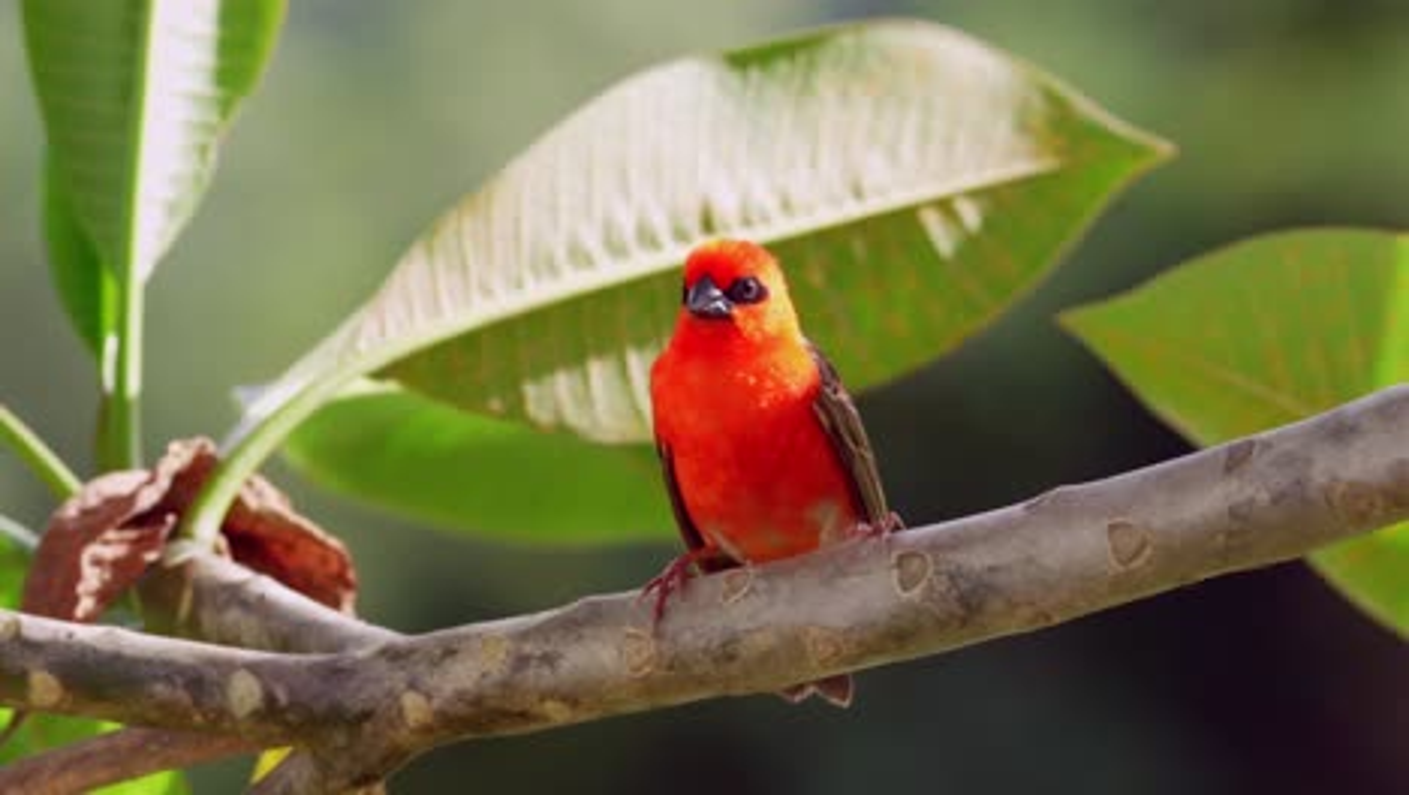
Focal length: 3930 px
The green leaf near <724, 158>: how wide, in mm?
The breadth of the green leaf near <724, 158> is about 91 millimeters.
Report the depth value at the green leaf near <724, 158>. I need it in mm.
The camera is separated from the green leaf near <724, 158> by 991 millimeters.
